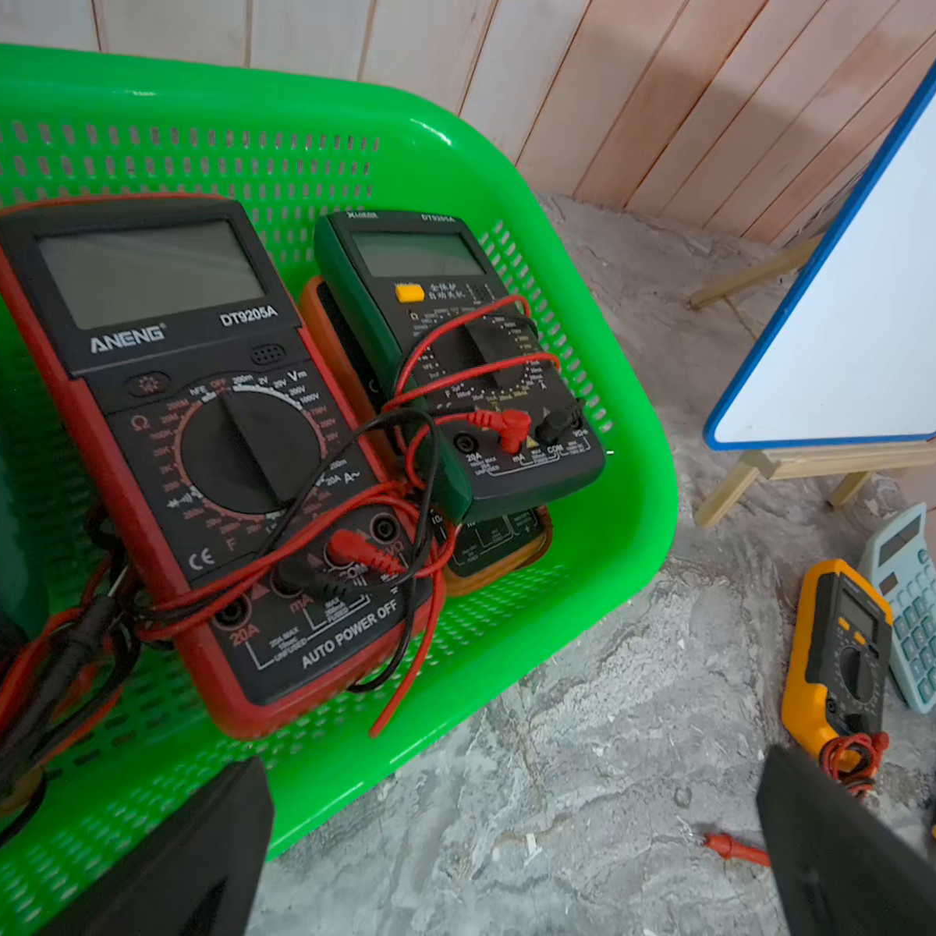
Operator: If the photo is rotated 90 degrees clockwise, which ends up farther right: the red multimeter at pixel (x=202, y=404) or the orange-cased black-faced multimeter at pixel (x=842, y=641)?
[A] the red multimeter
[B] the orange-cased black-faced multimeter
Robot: [A] the red multimeter
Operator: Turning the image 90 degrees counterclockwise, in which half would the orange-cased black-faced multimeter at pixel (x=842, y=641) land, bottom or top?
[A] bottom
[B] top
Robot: [B] top
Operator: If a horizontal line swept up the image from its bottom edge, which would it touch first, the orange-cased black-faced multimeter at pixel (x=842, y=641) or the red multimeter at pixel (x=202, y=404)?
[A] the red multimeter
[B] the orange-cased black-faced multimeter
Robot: [B] the orange-cased black-faced multimeter
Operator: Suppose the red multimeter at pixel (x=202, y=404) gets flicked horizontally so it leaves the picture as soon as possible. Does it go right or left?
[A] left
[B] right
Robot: [A] left
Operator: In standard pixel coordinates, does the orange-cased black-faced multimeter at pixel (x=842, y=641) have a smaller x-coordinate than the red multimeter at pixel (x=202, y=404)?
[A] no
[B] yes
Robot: [A] no
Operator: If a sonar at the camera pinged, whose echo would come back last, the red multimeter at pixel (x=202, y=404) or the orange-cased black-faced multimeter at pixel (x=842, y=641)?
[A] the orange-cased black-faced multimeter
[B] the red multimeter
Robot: [A] the orange-cased black-faced multimeter
